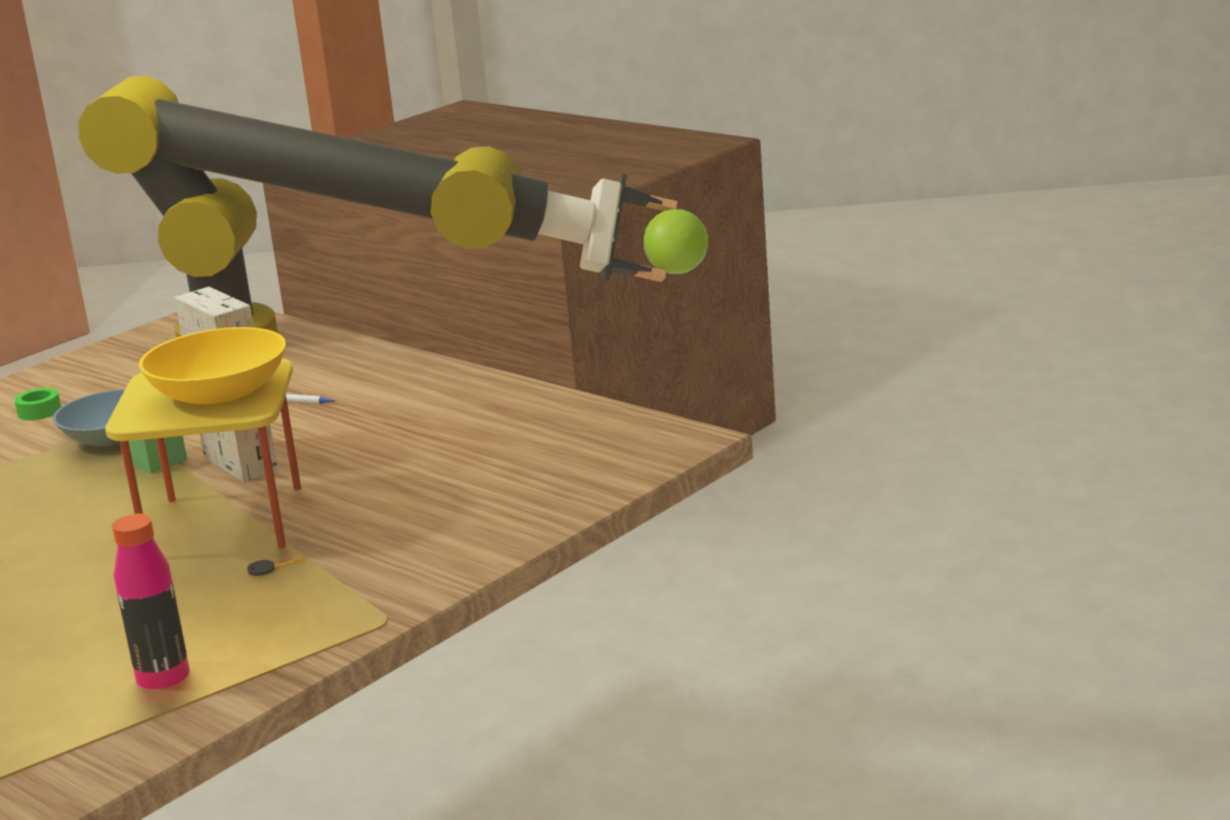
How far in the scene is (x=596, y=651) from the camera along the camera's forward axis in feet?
9.752

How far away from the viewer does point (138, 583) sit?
1429mm

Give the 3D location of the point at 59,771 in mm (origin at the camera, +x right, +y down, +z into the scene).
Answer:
(-408, 266, 1371)

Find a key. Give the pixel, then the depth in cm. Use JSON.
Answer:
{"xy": [270, 566], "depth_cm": 164.0}

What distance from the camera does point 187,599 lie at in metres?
1.601

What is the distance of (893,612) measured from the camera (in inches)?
118.45

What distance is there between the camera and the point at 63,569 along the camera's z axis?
167.5cm

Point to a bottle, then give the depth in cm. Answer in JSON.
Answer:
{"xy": [148, 605], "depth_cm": 143.7}

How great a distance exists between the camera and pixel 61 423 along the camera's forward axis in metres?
1.940

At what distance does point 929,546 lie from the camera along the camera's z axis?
3205 mm

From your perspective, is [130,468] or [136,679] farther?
[130,468]

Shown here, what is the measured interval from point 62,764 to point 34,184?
129.45 inches

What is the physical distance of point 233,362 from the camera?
1725 mm

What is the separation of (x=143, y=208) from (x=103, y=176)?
13.6 centimetres

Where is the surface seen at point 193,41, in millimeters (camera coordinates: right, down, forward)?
(-1107, -968, 4904)

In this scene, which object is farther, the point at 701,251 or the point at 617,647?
the point at 617,647

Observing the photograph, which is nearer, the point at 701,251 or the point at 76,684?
the point at 76,684

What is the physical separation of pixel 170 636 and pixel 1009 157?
3929 millimetres

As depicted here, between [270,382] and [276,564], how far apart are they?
171 millimetres
